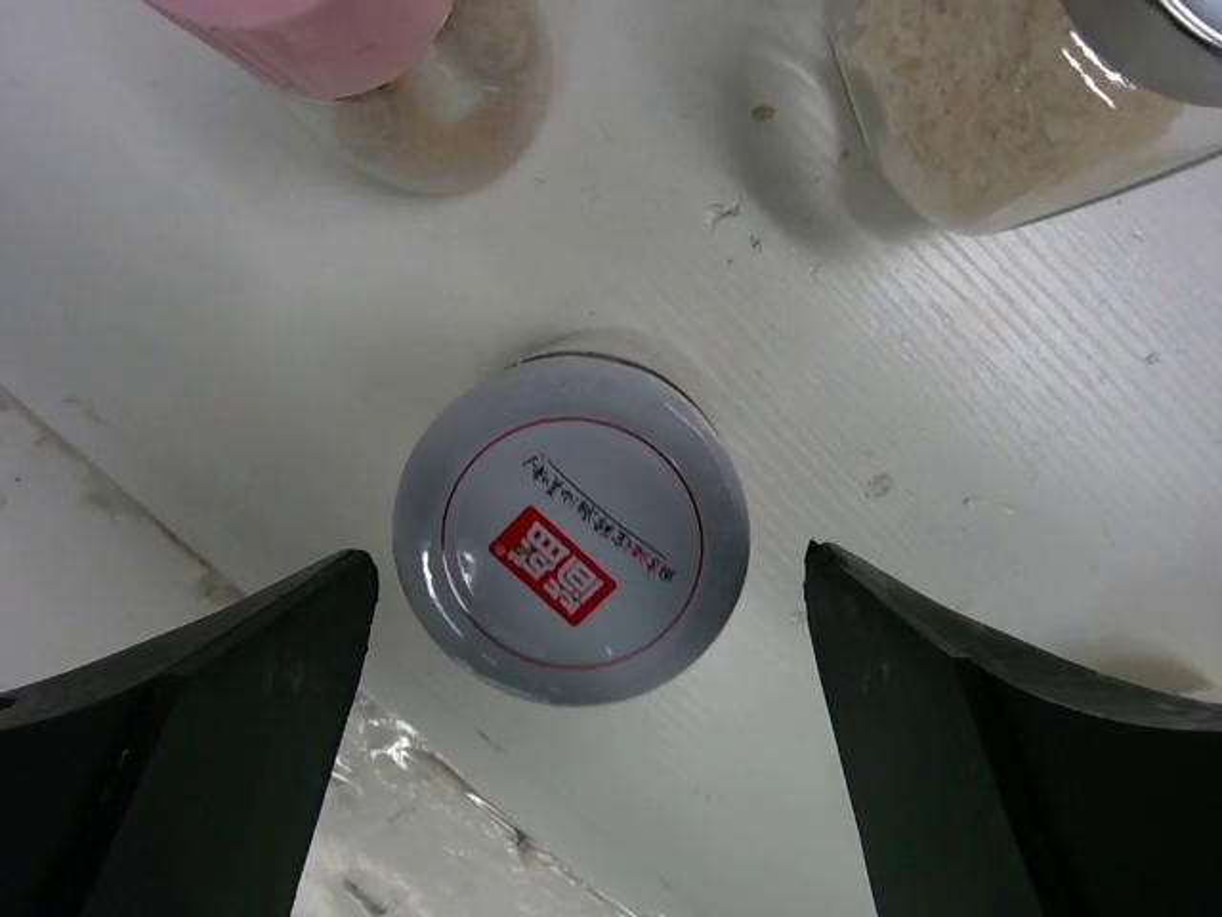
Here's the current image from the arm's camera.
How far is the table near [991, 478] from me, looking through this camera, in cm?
21.9 cm.

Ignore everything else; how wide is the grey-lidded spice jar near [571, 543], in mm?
61 mm.

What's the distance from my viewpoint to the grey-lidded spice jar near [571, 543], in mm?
127 mm.

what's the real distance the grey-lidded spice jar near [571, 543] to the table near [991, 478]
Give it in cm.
14.9 cm.

